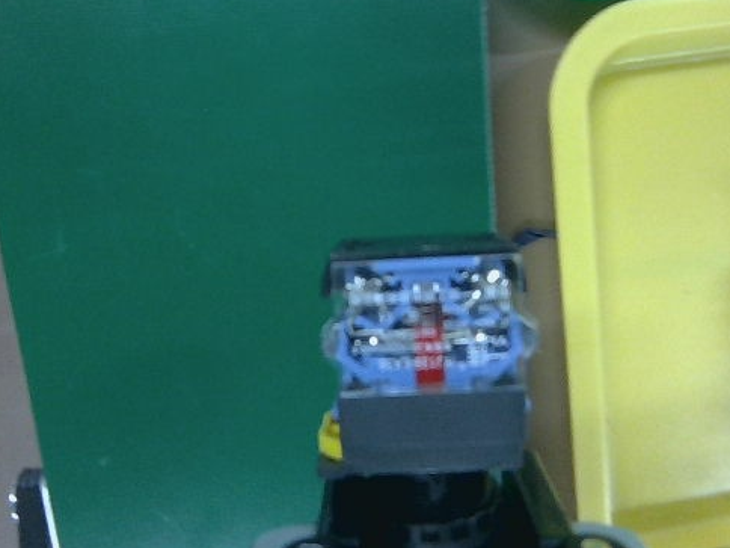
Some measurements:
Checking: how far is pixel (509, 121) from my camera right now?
28.0 cm.

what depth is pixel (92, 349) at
21.8 cm.

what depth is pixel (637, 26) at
24.4 cm.

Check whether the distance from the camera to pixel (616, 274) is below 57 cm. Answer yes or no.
Yes.

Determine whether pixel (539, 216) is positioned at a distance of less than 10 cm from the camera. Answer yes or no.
No.

